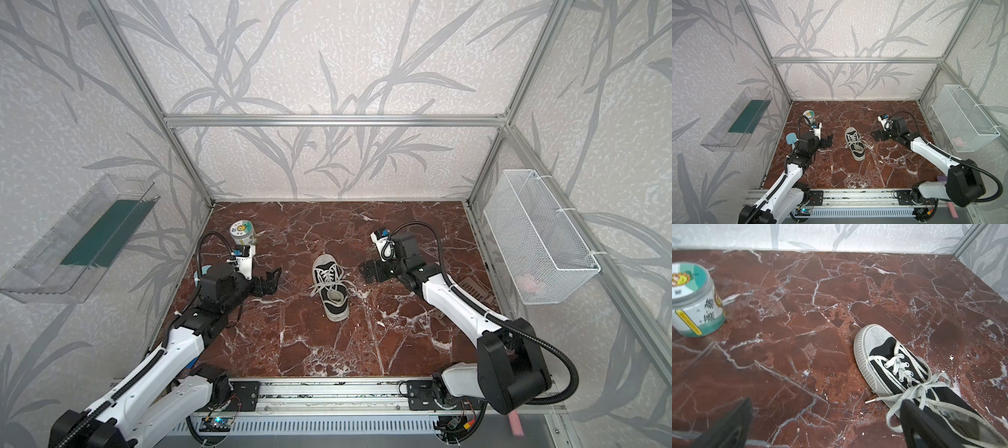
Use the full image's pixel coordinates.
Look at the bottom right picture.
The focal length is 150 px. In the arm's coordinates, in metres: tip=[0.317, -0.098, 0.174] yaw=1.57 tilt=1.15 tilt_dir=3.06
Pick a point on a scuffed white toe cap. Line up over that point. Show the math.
Scuffed white toe cap: at (869, 339)
Where the gripper would land: (803, 435)
Offset right in the picture ≈ 0.109 m
Offset up in the picture ≈ 0.136 m
Picture right, in the arm's axes = (cos(yaw), sin(yaw)) = (cos(1.57), sin(1.57)) = (0.001, 1.000)
Picture up, in the arm's axes = (-sin(yaw), cos(yaw)) = (-1.000, 0.001)
Move = offset right * picture right + offset up * picture up = 0.109 * (0.001, 1.000) + 0.136 * (-1.000, 0.001) = (-0.136, 0.109) m
New position = tip + move = (0.317, -0.098) + (-0.136, 0.109) = (0.181, 0.011) m
Distance to move = sqrt((-0.136)^2 + 0.109^2) = 0.174 m
Lined up before the move (within 0.02 m)? 0.174 >= 0.02, so no
